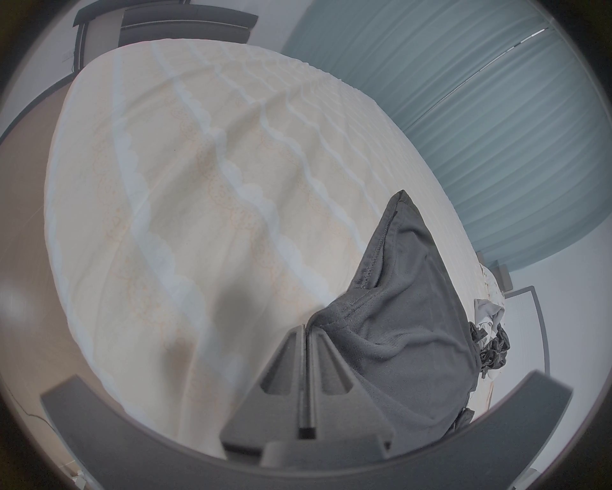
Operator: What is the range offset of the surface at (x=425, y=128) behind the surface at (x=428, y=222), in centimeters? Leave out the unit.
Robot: 64
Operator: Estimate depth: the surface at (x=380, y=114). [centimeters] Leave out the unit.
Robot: 67
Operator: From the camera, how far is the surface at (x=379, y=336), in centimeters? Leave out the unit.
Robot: 13
